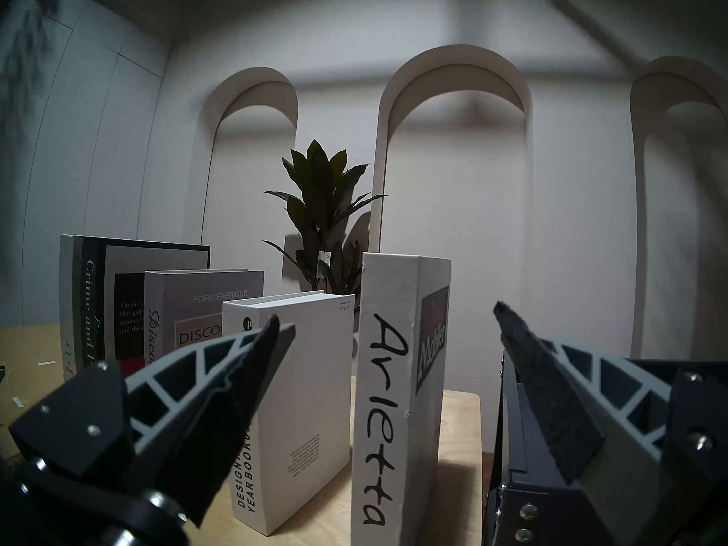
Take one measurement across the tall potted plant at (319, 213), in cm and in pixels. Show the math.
Physical size ≈ 60.1 cm
Endpoints: (303, 275), (335, 154)
Size in the image = √((335 − 303)² + (275 − 154)²) = 125 px
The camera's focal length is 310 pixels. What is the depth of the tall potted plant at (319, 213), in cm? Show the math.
Distance = focal length × physical size / size in the image = 310 × 60.1 / 125 = 149.0 cm
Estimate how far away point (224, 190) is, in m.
2.047
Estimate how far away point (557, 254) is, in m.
1.406
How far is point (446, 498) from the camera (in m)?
0.316
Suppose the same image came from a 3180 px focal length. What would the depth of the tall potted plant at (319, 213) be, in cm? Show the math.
Distance = focal length × physical size / size in the image = 3180 × 60.1 / 125 = 1528.9 cm
